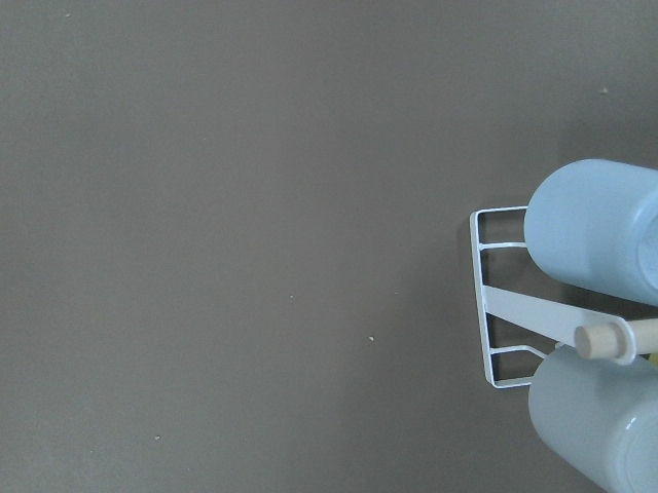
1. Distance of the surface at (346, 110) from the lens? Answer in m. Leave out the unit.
0.399
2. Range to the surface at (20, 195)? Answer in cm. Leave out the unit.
39.1
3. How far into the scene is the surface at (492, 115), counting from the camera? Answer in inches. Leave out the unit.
15.9
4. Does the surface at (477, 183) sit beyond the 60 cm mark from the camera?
No.
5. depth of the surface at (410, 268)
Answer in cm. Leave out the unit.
40.0
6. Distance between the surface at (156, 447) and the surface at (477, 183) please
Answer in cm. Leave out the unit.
34.4
